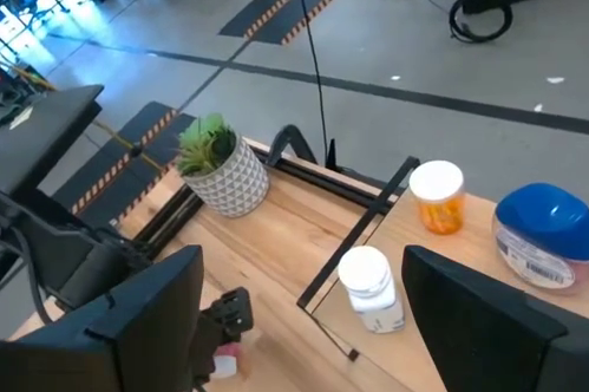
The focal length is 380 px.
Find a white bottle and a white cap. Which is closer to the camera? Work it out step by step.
White bottle: pixel (364, 272), depth ≈ 30.6 cm
White cap: pixel (437, 175), depth ≈ 35.2 cm
Compare the depths: 30.6 < 35.2
Closer: white bottle
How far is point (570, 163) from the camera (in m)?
1.401
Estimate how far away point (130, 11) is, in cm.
521.8
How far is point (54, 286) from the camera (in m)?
0.362
